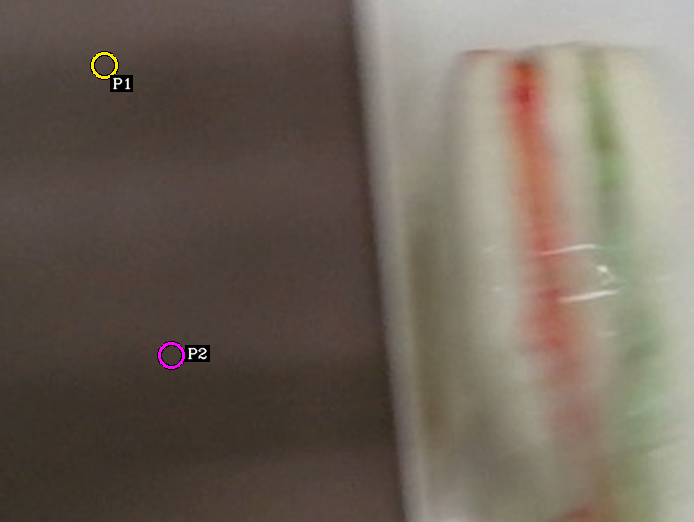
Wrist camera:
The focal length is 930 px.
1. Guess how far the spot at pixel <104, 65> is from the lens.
About 10.5 inches
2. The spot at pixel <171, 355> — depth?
About 11.6 inches
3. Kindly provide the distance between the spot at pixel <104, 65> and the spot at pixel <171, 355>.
About 3.5 inches
